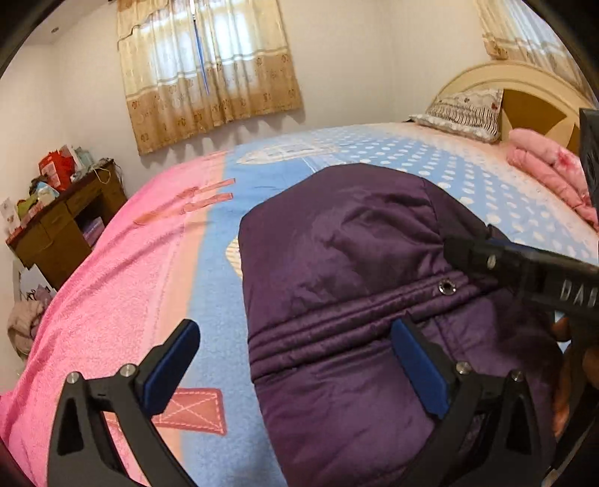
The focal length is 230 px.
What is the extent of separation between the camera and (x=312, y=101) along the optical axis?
165.1 centimetres

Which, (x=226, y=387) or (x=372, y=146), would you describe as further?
(x=372, y=146)

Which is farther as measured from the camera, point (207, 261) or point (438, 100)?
point (438, 100)

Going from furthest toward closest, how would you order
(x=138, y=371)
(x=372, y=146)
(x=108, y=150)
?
1. (x=108, y=150)
2. (x=372, y=146)
3. (x=138, y=371)

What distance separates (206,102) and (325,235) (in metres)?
1.896

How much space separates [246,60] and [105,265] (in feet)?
5.975

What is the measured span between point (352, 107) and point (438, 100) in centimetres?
85.8

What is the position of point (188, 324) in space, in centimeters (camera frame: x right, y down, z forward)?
(-5.0, 3.3, 9.9)

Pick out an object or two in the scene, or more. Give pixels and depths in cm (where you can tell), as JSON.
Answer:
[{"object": "folded pink blanket", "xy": [543, 169]}, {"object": "quilted dark-purple padded jacket", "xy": [356, 285], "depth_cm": 14.8}, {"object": "beige curtains", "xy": [210, 71], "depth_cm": 129.6}, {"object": "small metal snap", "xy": [447, 287]}]

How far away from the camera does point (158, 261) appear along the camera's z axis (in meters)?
0.354

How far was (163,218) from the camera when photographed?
0.494 metres

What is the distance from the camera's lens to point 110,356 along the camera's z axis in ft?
0.665

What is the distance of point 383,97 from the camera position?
166.2 centimetres

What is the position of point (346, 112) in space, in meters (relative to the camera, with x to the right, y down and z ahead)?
(0.482, -1.279, 1.742)

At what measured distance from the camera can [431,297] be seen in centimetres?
14.3

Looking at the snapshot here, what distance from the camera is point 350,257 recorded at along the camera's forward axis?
15.4 cm

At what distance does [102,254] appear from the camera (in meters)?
0.402

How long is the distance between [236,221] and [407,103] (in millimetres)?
1992
